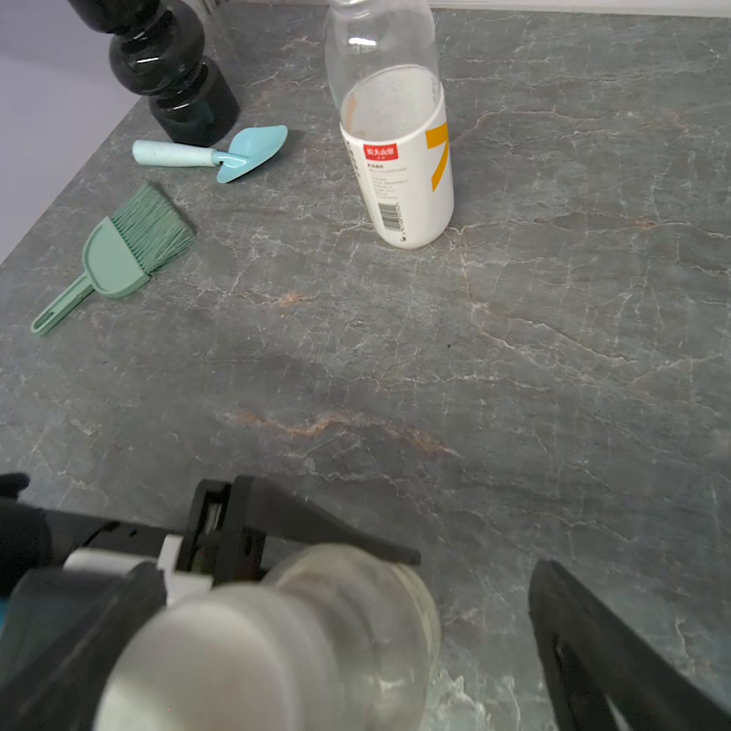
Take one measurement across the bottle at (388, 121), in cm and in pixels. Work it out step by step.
Real size ≈ 6.3 cm
Edge pixels: (341, 128), (445, 113)
Apparent size = √((445 − 341)² + (128 − 113)²) = 105 px
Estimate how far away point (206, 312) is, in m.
0.379
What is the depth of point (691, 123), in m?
0.306
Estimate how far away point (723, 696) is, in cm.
18.8
